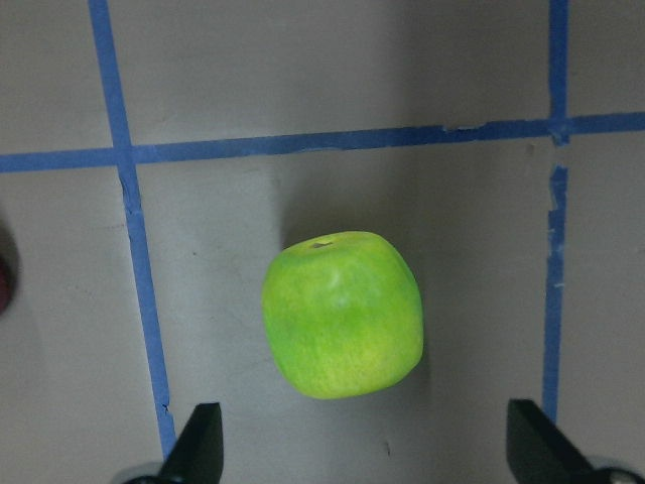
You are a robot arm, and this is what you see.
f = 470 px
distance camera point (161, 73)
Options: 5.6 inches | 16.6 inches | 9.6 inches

9.6 inches

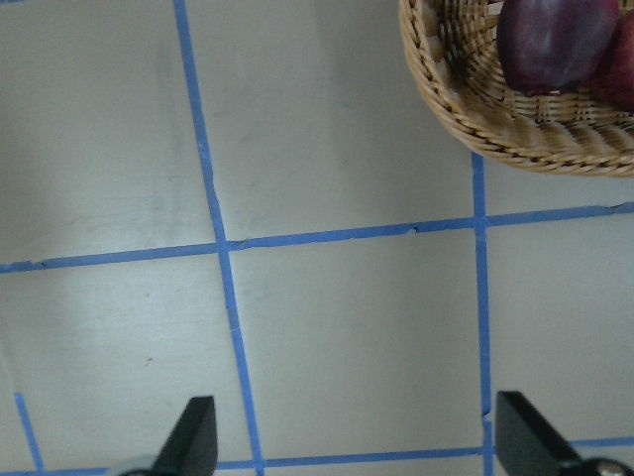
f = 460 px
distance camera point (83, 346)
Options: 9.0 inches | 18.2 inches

18.2 inches

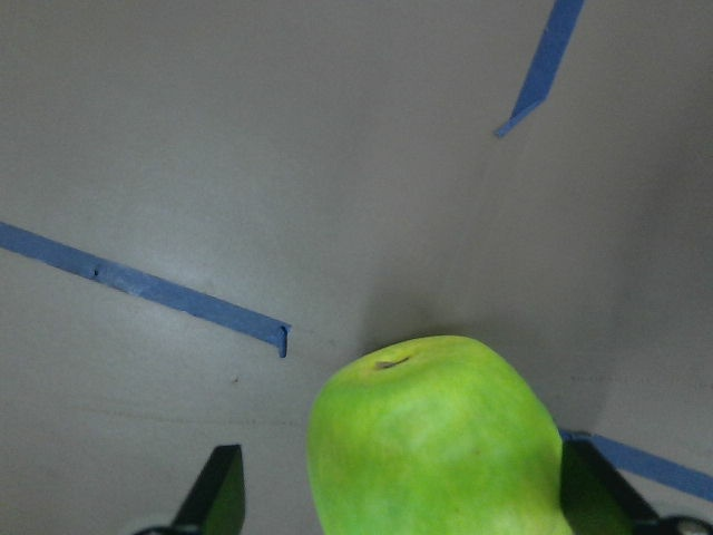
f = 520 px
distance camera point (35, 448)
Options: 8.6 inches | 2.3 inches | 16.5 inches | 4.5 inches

8.6 inches

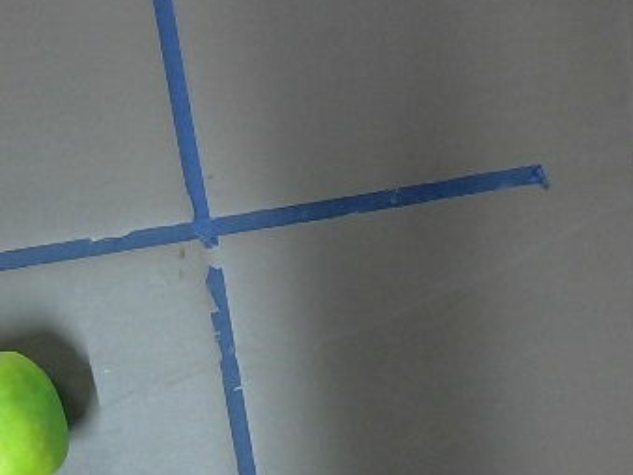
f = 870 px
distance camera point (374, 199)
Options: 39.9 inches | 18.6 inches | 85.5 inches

18.6 inches

